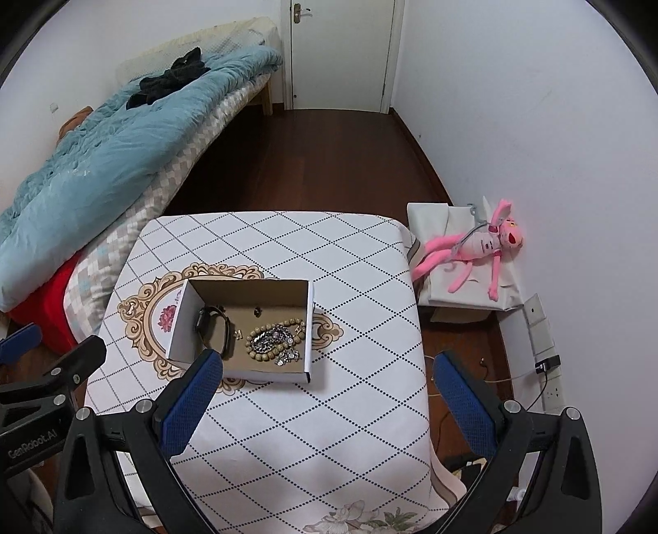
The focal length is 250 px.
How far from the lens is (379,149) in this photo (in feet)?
4.948

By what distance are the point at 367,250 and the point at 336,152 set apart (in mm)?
1251

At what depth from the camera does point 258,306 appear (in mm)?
373

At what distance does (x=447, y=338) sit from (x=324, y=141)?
142.0 cm

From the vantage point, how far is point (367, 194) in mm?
1231

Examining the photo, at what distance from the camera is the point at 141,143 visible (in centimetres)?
45.6

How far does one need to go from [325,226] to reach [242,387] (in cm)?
31.3

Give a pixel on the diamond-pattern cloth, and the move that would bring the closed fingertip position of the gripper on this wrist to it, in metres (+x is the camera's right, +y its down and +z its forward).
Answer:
(350,411), offset (0.028, 0.136, 0.168)

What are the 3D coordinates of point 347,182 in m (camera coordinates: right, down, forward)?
(0.104, -0.514, 1.276)

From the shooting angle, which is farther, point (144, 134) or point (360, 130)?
point (360, 130)

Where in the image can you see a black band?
(214, 329)

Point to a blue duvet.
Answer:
(103,160)

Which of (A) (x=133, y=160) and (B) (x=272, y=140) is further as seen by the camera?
(B) (x=272, y=140)

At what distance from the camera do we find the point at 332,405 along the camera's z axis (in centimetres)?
30.2

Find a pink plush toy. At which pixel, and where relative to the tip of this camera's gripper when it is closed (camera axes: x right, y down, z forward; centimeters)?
(477, 251), offset (48.1, -12.6, 58.2)

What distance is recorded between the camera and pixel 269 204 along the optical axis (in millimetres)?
1161

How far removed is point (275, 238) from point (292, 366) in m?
0.235

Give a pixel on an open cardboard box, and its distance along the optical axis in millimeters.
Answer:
(181, 325), 293 millimeters

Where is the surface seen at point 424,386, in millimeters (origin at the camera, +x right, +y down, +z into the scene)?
(136, 151, 316)

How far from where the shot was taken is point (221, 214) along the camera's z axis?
48.4cm

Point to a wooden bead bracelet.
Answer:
(267, 341)

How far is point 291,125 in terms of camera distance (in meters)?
1.684
